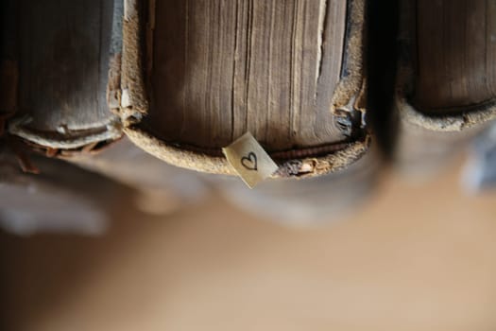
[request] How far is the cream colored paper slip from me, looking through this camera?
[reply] About 19.5 cm.
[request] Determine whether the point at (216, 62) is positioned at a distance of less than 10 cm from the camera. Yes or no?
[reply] No.
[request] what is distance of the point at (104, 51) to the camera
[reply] About 21.1 cm.
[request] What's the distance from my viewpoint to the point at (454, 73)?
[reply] About 20.8 cm.
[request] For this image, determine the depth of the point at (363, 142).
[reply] About 19.7 cm.
